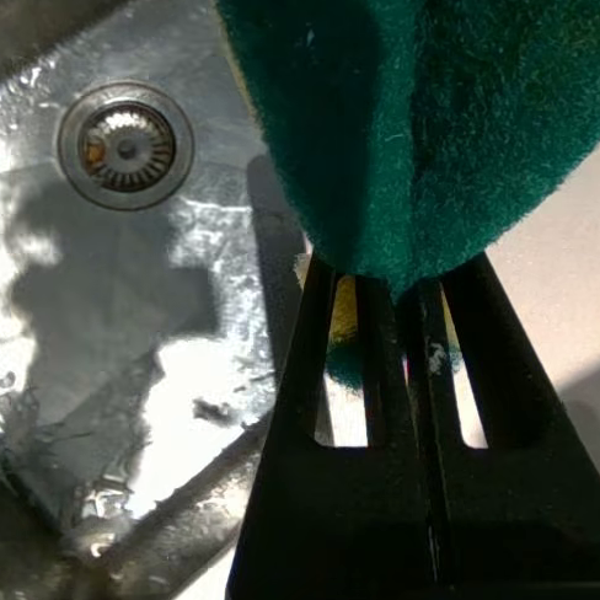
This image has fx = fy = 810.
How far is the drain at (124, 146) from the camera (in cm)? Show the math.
Physical size ~ 11.7 cm
Opposite edges: (59, 146), (192, 146)
Size in pixels = 192 - 59 = 133 px
Distance = focal length * physical size / size in pixels = 810 * 11.7 / 133 = 71.3 cm
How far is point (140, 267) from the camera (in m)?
0.71
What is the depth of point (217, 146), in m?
0.74
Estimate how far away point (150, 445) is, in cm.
67.8
